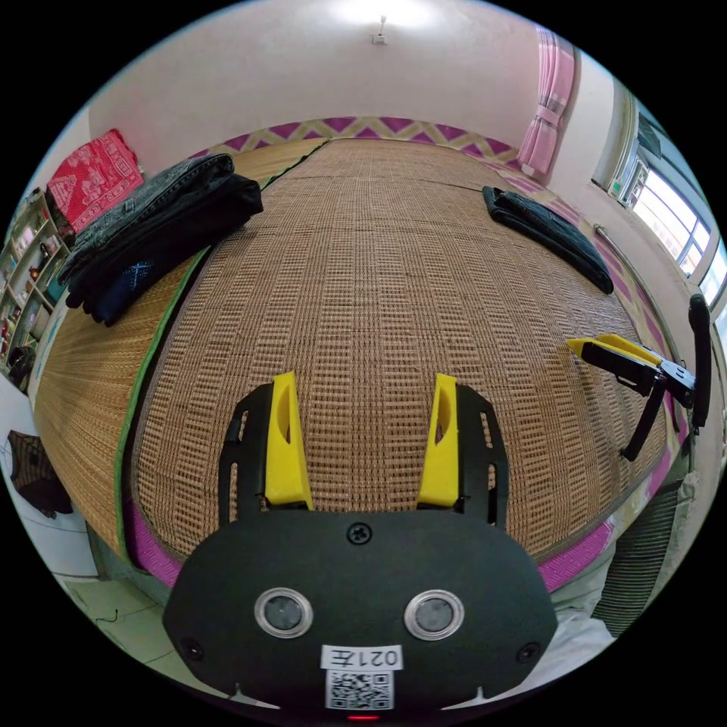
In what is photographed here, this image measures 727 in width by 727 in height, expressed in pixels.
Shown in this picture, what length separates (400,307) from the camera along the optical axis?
248 millimetres

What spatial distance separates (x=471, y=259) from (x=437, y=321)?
16.3 cm

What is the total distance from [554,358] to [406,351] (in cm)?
21.4

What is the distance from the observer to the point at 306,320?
0.24m

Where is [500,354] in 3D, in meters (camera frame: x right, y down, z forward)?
(0.156, -0.020, 0.223)

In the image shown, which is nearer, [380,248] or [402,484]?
[402,484]

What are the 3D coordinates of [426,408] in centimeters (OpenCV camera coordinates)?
(5.6, 3.5, 19.6)

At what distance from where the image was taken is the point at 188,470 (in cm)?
15.7

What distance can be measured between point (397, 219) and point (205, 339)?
1.226 ft

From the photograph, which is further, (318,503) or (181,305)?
(181,305)

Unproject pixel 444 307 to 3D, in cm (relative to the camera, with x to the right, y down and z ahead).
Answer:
(9.7, -7.9, 25.0)

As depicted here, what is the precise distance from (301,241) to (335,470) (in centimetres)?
33.5

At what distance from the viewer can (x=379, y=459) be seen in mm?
178

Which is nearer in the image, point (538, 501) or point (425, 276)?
point (538, 501)

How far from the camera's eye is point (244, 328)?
231mm

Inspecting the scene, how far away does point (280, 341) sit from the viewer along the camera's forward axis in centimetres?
22.4

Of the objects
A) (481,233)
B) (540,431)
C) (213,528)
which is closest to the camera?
(213,528)

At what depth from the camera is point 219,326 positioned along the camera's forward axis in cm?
23.1

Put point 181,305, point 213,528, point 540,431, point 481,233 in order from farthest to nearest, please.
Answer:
point 481,233
point 181,305
point 540,431
point 213,528

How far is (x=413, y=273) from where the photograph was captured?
27.5 cm

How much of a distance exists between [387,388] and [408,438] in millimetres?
51

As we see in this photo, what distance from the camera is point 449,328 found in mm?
236

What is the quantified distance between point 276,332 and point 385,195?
0.42 m
